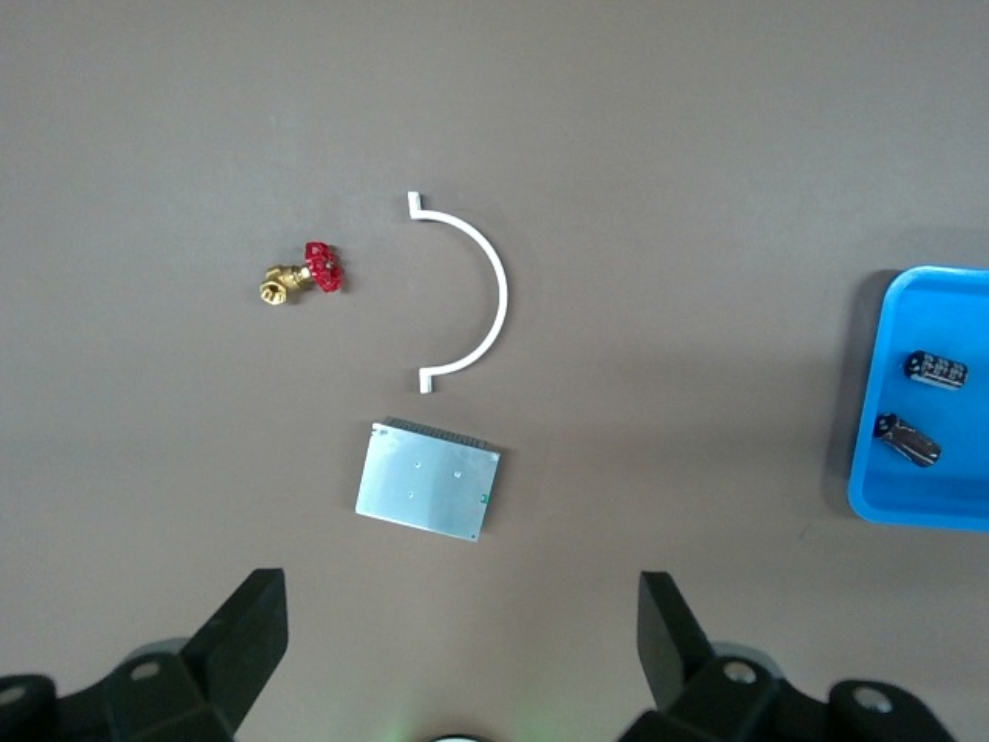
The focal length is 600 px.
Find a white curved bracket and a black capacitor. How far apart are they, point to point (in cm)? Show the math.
White curved bracket: pixel (418, 212), depth ~ 58.1 cm
Black capacitor: pixel (893, 432), depth ~ 60.2 cm
Gap across the image ~ 52.5 cm
Depth gap = 60.2 - 58.1 = 2.1 cm
Distance = sqrt(gap across the image**2 + depth gap**2) = sqrt(52.5**2 + 2.1**2) = 52.5 cm
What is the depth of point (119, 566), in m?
0.67
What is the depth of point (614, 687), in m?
0.68
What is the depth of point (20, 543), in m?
0.66
